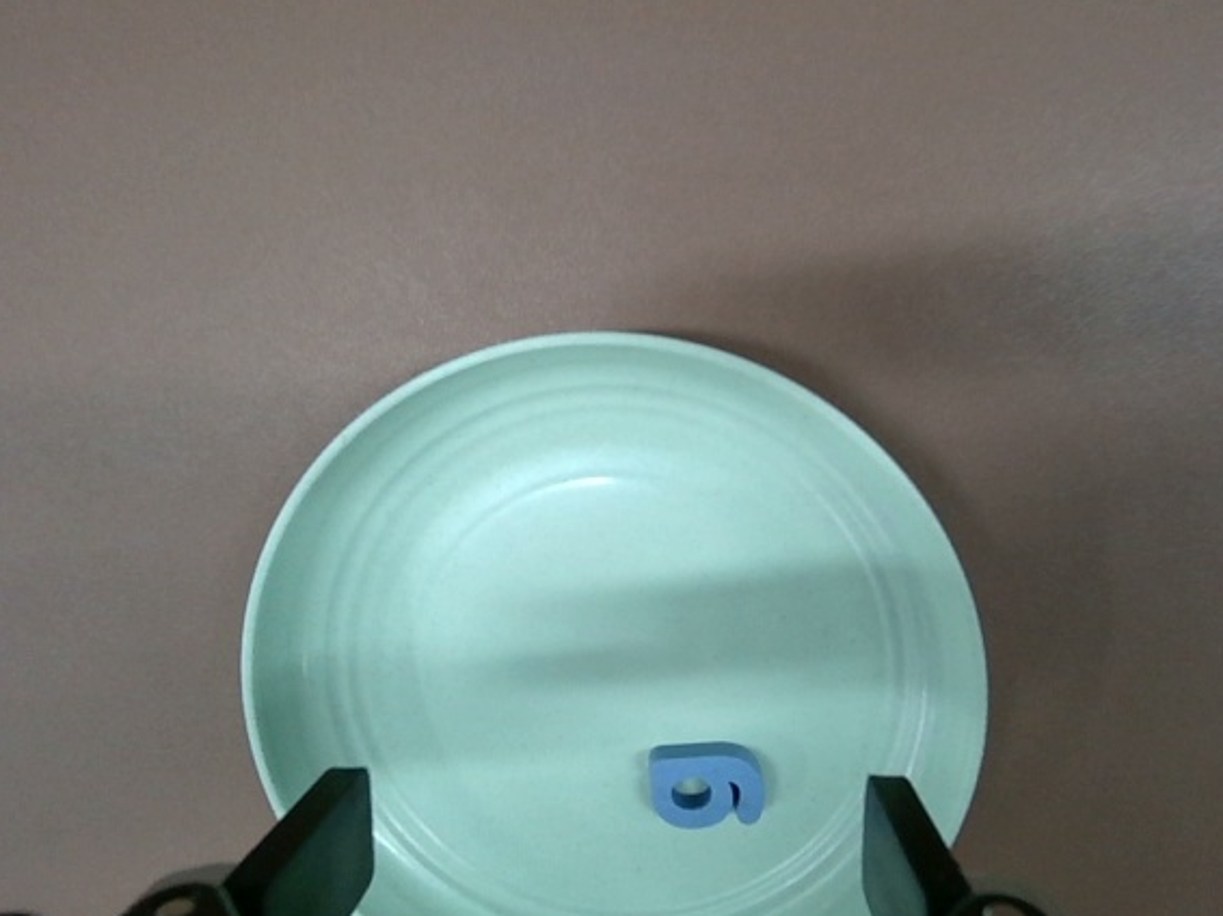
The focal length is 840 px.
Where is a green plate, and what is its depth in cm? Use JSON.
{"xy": [586, 549], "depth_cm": 23.6}
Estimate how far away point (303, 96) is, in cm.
22.2
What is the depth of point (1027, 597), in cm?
23.8
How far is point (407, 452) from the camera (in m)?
0.224
